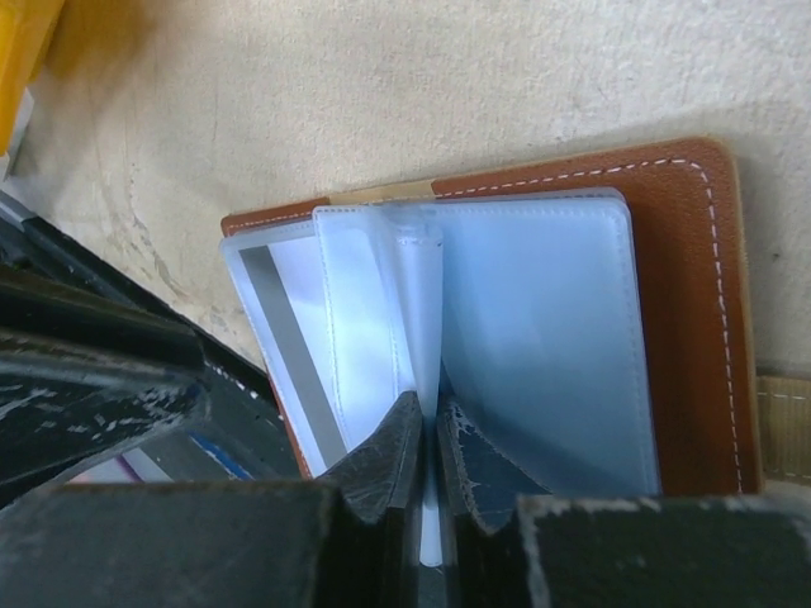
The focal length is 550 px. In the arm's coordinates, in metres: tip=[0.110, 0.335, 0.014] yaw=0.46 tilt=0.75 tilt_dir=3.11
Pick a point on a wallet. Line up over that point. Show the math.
Wallet: at (747, 427)
Spot straight below the gripper: (447, 397)
Error right in the image ≈ 0.071 m
Error up in the image ≈ 0.034 m (as if seen from straight overhead; perspective puts the point's pixel below the landing spot)
Image right, in the arm's axes = (cos(yaw), sin(yaw)) = (cos(0.46), sin(0.46)) = (0.896, 0.444)
Image up, in the arm's axes = (-sin(yaw), cos(yaw)) = (-0.444, 0.896)
Move = error right · image right + error up · image up = 0.071 · (0.896, 0.444) + 0.034 · (-0.444, 0.896) = (0.049, 0.062) m
Goal = tip + move = (0.110, 0.335) + (0.049, 0.062) = (0.159, 0.397) m
Length of the move = √(0.049² + 0.062²) = 0.079 m
Lined up before moving (within 0.02 m)? 0.079 ≥ 0.02, so no
